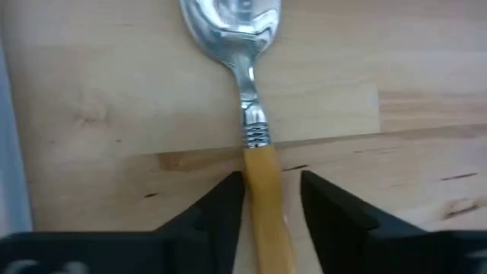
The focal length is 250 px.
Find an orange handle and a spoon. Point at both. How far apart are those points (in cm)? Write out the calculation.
Orange handle: pixel (262, 172), depth: about 10.6 cm
Spoon: pixel (232, 25), depth: about 10.2 cm
Offset in the image plane: about 6.3 cm
Depth offset = 10.6 - 10.2 = 0.4 cm
Distance = sqrt(offset in the image plane^2 + depth offset^2) = sqrt(6.3^2 + 0.4^2) = 6.3 cm
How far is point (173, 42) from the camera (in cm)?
10.4
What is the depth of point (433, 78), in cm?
14.0
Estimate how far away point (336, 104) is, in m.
0.124
